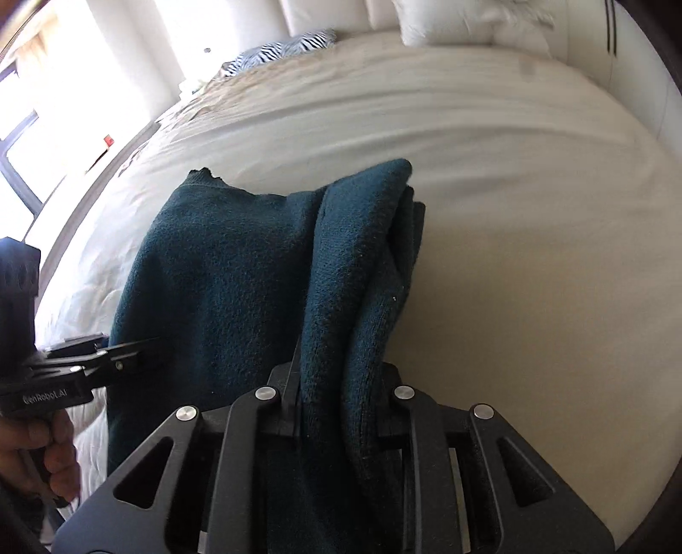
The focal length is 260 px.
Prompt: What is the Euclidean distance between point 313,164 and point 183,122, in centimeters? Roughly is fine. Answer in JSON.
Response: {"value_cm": 72}

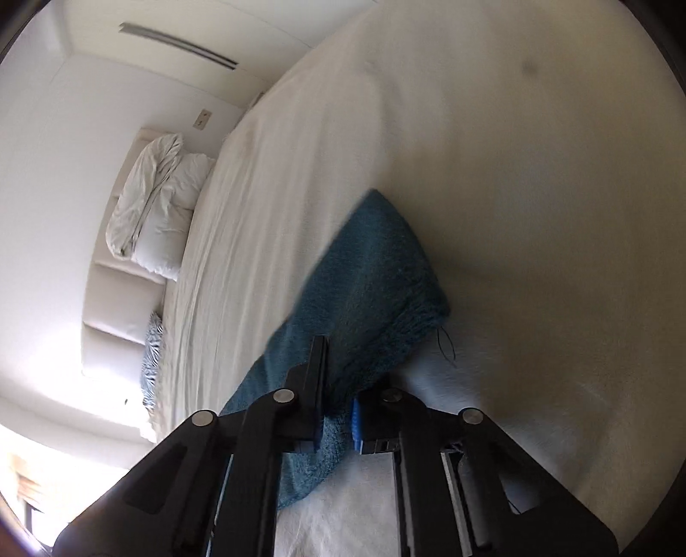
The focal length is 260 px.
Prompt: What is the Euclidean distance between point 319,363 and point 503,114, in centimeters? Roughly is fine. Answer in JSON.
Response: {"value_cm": 16}

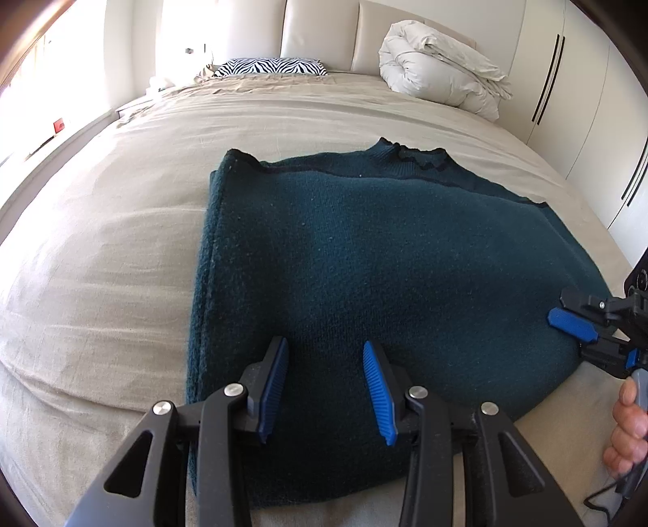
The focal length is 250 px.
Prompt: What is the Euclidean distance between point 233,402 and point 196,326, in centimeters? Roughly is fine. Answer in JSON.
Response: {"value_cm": 5}

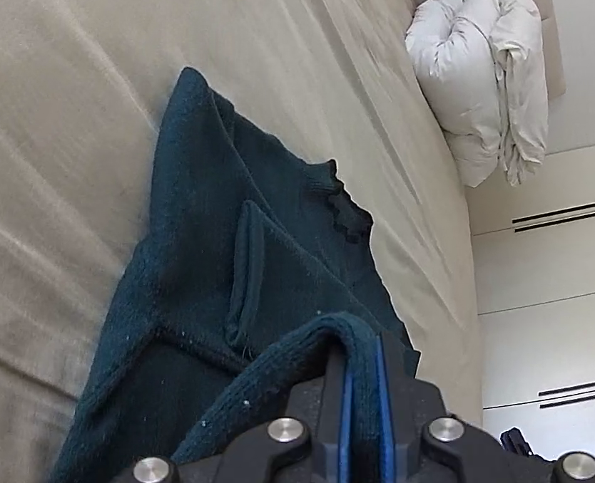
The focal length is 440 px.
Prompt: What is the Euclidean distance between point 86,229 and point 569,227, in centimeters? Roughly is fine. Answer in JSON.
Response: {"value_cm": 235}

